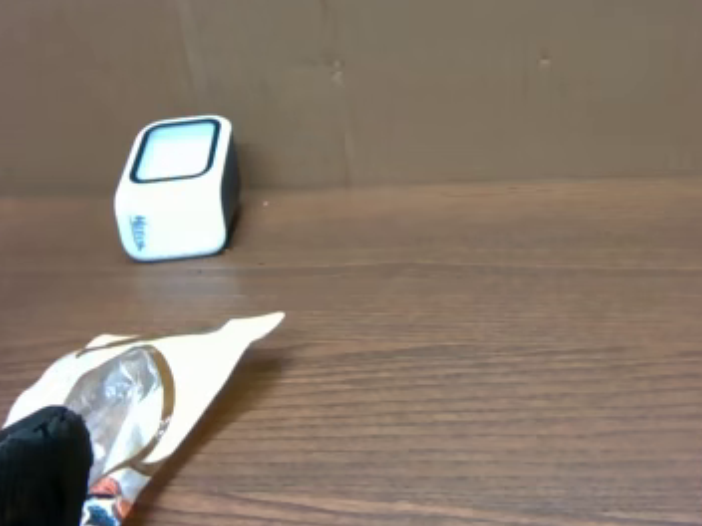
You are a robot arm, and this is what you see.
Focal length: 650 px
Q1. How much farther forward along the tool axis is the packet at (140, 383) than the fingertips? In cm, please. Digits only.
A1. 19.6

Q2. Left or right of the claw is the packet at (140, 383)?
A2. left

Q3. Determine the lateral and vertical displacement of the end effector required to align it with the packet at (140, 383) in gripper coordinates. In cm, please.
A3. 13.9 to the left, 15.4 down

